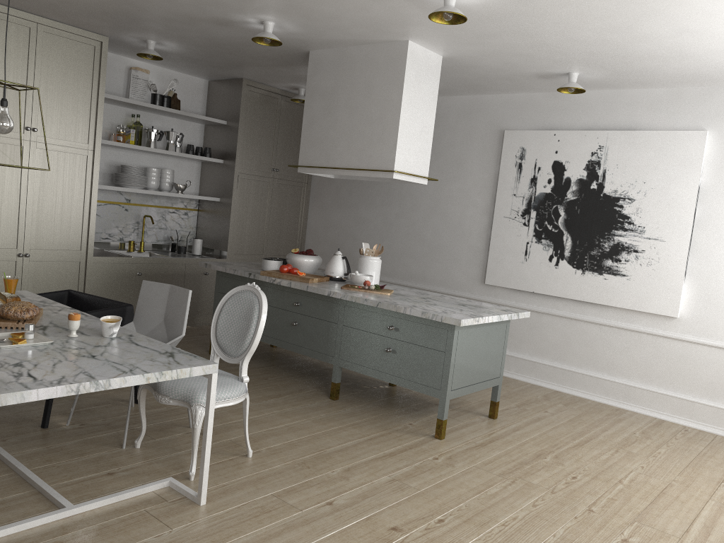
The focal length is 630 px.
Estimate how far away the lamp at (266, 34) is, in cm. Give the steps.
Edge pixels: (252, 41), (281, 41)
True size ~ 18.3 cm
Size in pixels = 281 - 252 = 29 px
Distance from the camera = focal length * true size / size in pixels = 630 * 18.3 / 29 = 397.6 cm
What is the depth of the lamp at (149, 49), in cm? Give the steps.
Edge pixels: (137, 56), (160, 56)
True size ~ 18.3 cm
Size in pixels = 160 - 137 = 23 px
Distance from the camera = focal length * true size / size in pixels = 630 * 18.3 / 23 = 501.3 cm
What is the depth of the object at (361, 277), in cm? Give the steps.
Edge pixels: (348, 277), (373, 279)
True size ~ 17.5 cm
Size in pixels = sqrt((373 - 348)**2 + (279 - 277)**2) = 25 px
Distance from the camera = focal length * true size / size in pixels = 630 * 17.5 / 25 = 441.0 cm
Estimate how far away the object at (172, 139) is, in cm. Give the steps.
Edge pixels: (172, 129), (172, 150)
True size ~ 19.6 cm
Size in pixels = 150 - 129 = 21 px
Distance from the camera = focal length * true size / size in pixels = 630 * 19.6 / 21 = 588.0 cm
